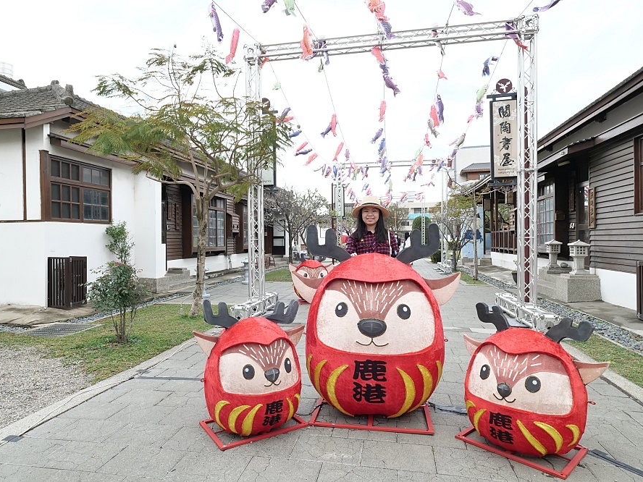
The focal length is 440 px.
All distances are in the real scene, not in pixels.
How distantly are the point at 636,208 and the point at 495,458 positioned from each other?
31.8ft

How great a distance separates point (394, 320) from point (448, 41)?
21.2ft

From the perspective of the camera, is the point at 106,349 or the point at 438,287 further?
the point at 106,349

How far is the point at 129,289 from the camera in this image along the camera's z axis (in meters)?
7.17

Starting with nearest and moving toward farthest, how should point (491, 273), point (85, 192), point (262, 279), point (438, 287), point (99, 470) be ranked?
point (99, 470) → point (438, 287) → point (262, 279) → point (85, 192) → point (491, 273)

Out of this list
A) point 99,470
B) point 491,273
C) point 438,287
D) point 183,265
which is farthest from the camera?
point 491,273

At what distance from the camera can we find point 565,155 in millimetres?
12710

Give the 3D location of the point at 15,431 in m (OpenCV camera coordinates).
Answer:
(-2.88, 1.79, 4.01)

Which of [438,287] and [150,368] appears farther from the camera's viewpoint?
[150,368]

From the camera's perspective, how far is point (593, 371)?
3326 millimetres

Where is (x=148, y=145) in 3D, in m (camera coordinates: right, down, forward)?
(-3.58, -1.97, 8.94)

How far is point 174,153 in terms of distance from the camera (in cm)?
1022

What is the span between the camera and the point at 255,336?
373 cm

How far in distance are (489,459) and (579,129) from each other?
12.5 m

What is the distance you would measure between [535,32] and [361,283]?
6.81 m

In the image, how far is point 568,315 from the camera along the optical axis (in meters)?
10.0

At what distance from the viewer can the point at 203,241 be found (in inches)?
374

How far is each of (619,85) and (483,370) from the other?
9.61 metres

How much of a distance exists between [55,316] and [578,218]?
1531 cm

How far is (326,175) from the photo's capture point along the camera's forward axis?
1867 cm

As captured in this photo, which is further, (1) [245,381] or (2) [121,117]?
(2) [121,117]

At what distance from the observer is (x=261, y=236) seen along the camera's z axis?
28.5ft

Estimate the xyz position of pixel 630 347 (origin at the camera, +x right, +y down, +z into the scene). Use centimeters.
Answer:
(506, 175, 734)
